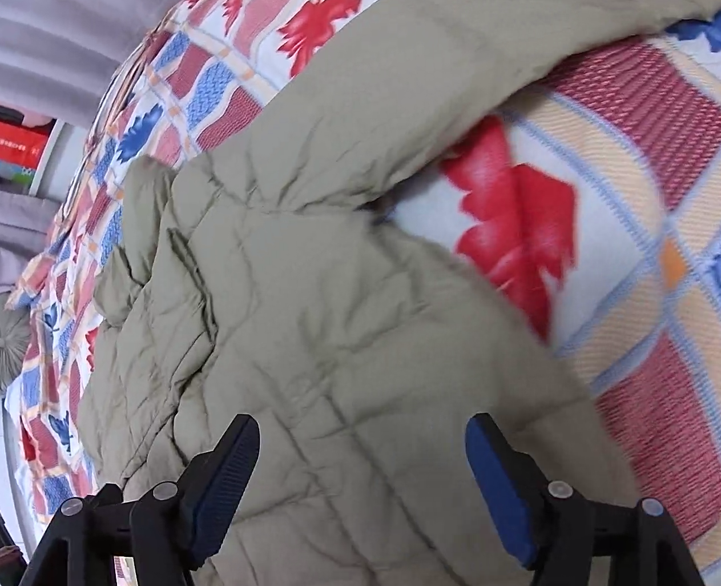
Please determine how far apart the spot at pixel [190, 376] and the spot at pixel [452, 555] are. Report lengths in centimeters. 23.3
the depth at the spot at pixel [486, 516]? Report lengths in centimeters. 10.9
quick check: the spot at pixel [389, 161] or the spot at pixel [232, 227] closer to cam? spot at pixel [389, 161]
